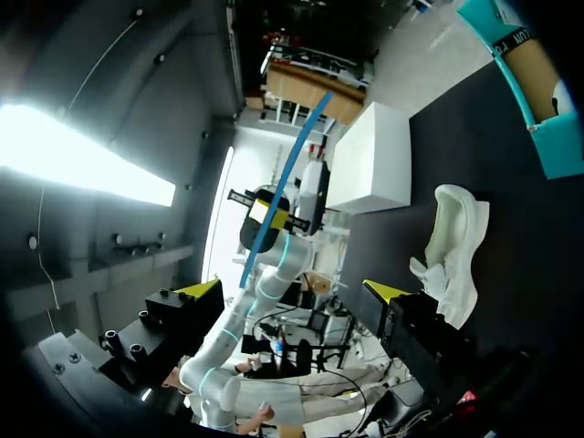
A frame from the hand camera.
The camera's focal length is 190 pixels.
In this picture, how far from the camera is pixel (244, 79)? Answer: Estimated at 3897 mm.
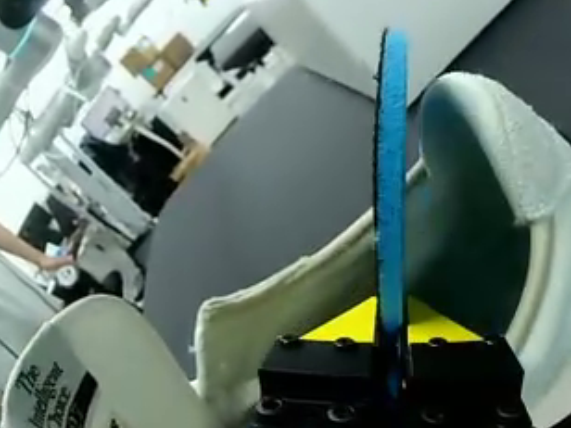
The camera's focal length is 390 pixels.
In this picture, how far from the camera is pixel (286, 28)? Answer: Estimated at 414 mm.
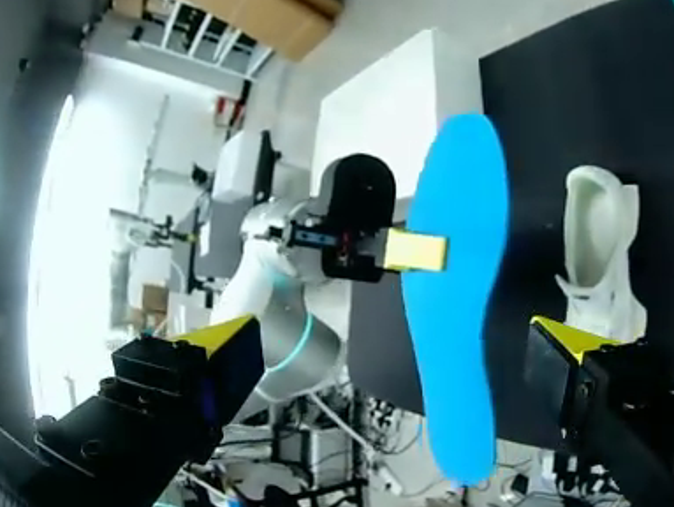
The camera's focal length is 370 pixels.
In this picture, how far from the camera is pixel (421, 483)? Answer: Estimated at 1592 mm.
